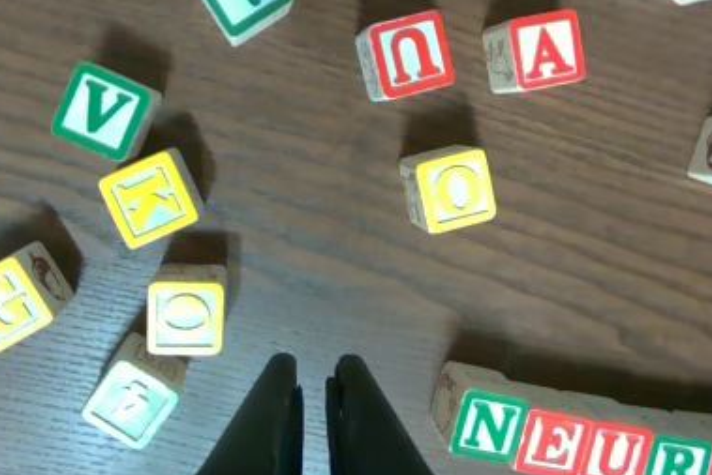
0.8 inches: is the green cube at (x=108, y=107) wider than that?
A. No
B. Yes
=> B. Yes
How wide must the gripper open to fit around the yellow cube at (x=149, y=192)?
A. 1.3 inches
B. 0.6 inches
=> A. 1.3 inches
